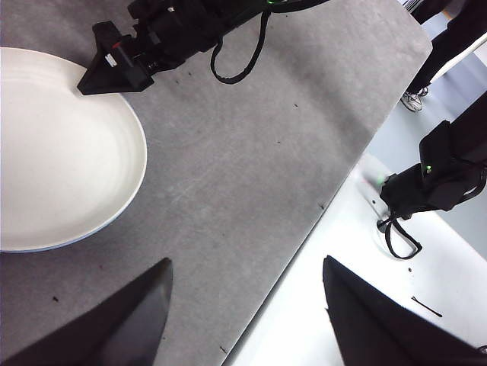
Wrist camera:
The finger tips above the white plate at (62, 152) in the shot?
No.
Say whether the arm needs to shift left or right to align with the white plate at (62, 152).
Left, I think.
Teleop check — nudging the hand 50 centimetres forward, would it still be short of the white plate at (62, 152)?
no
